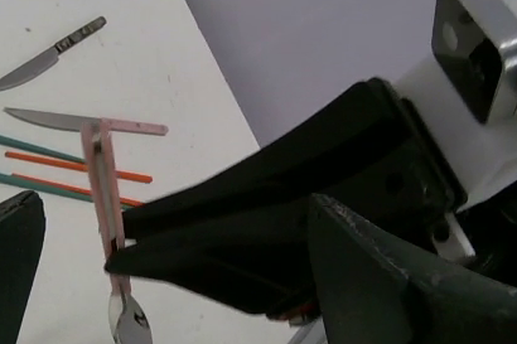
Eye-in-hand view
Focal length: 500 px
1. Which is closer to the hand's fingertips, the dark-handled knife at x=43, y=67 or the pink-handled spoon at x=104, y=198?
the pink-handled spoon
